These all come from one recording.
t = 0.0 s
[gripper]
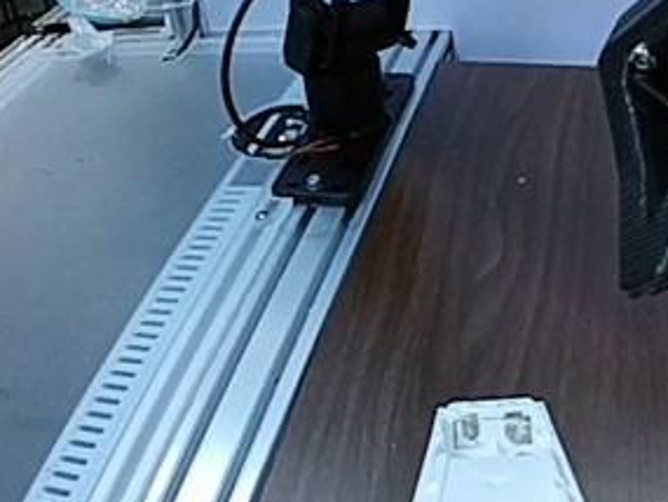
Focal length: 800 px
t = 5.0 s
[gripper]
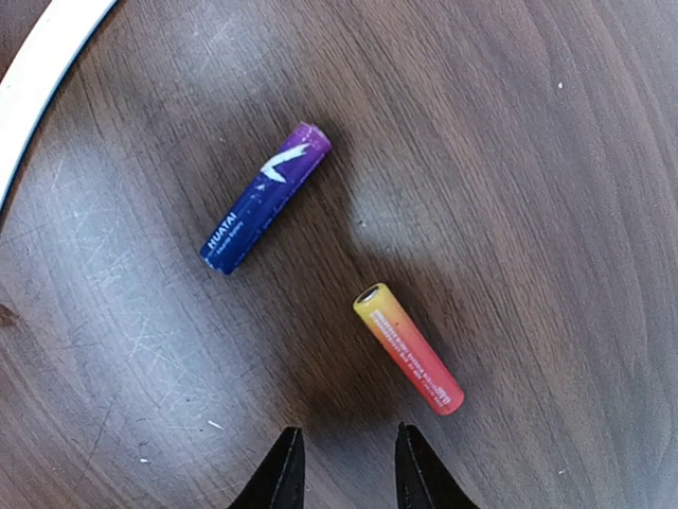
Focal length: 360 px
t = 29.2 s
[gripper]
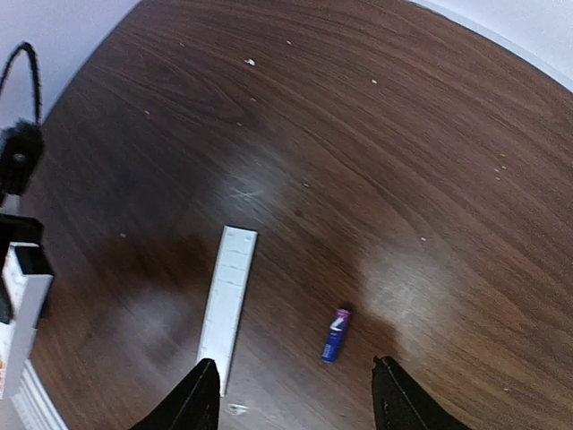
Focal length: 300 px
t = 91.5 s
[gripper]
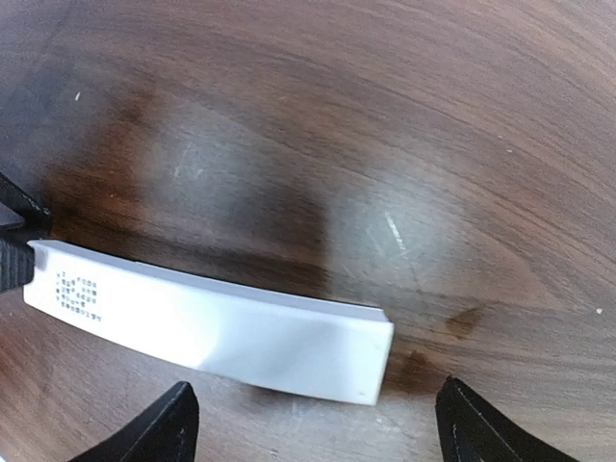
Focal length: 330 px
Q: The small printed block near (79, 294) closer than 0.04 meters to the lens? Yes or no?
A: No.
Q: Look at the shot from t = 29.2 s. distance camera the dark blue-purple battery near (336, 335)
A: About 0.214 meters.
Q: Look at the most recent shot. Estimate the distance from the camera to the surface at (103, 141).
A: About 0.130 meters.
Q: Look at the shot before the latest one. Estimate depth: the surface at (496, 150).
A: About 0.224 meters.
